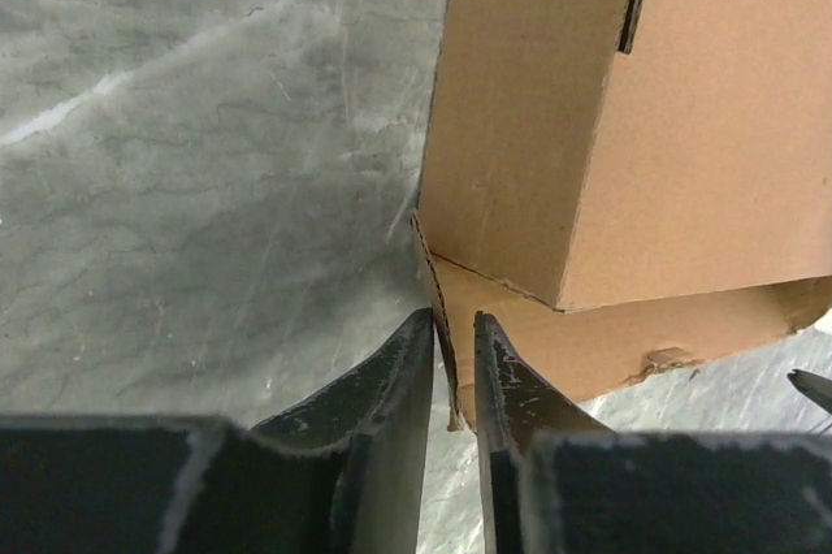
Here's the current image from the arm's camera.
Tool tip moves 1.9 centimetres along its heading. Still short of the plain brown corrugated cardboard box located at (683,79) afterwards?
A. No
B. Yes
B
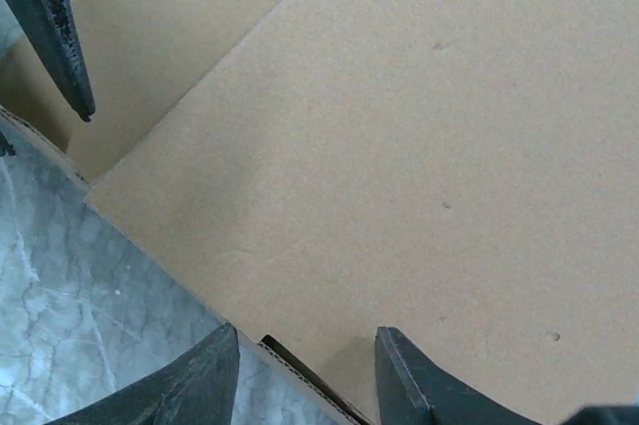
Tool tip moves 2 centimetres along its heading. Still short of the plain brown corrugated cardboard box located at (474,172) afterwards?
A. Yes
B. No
A
